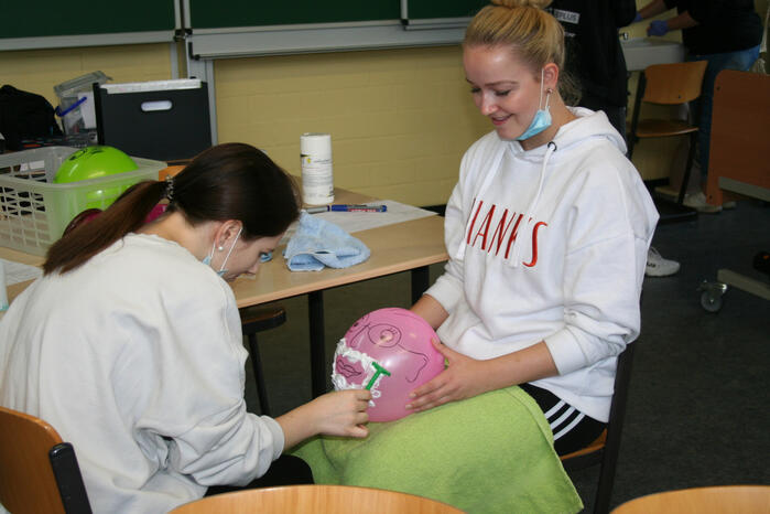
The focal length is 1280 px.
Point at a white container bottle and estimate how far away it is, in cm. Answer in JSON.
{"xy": [316, 169], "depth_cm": 368.1}
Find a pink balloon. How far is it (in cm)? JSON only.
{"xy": [387, 360], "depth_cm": 279.0}
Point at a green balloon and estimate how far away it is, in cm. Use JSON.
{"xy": [94, 164], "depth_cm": 320.8}
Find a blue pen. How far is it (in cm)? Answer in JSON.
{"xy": [348, 209], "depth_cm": 365.4}
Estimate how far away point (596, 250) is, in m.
2.80
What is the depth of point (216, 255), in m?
2.63
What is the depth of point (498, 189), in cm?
309.2
